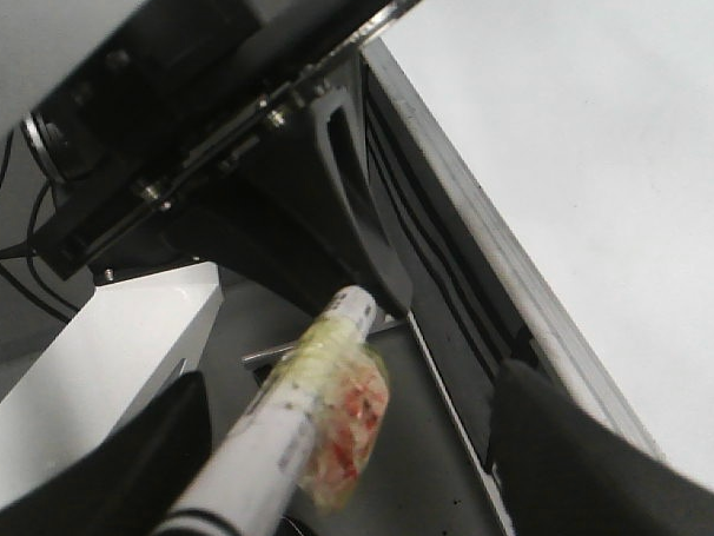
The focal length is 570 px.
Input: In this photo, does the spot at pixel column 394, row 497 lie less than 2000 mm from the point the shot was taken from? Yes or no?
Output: Yes
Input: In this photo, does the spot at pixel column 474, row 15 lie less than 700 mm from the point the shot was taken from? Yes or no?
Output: Yes
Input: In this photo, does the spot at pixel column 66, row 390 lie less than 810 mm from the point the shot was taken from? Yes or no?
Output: Yes
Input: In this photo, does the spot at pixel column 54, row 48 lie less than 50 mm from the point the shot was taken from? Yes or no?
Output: No
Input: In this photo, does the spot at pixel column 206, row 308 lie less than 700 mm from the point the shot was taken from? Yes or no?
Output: Yes
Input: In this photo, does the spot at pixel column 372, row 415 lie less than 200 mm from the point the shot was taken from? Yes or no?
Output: Yes
